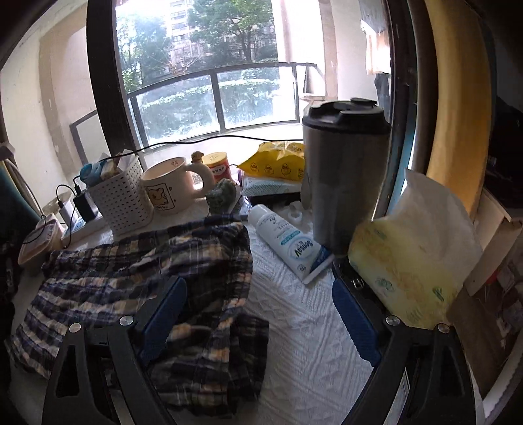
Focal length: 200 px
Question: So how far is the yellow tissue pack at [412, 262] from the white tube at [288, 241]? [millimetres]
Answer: 137 mm

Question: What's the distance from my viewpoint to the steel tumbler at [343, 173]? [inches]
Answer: 6 in

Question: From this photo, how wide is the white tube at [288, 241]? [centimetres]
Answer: 4 cm

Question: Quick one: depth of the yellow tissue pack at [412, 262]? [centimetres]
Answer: 13 cm

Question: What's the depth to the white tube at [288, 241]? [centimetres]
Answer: 23 cm

